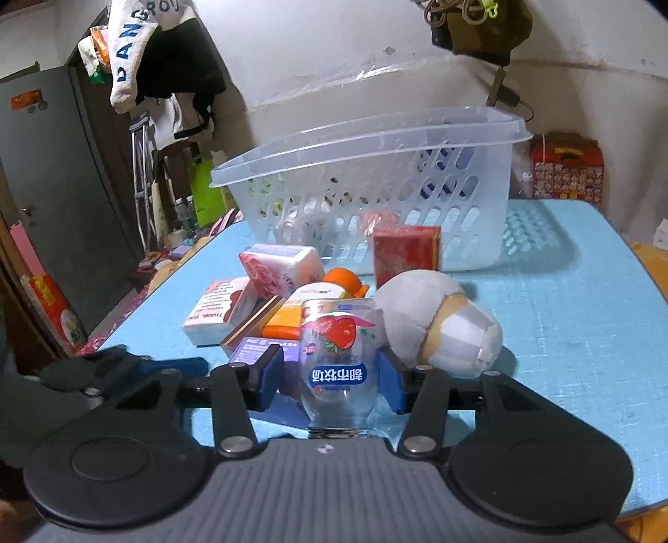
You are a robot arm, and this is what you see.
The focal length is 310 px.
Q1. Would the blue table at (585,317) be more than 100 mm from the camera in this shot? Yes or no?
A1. yes

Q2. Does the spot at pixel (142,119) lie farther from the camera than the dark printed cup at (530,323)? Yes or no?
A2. This photo doesn't show any dark printed cup.

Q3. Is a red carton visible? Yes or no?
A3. yes

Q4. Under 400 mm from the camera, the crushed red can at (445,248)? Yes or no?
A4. I don't see a crushed red can.

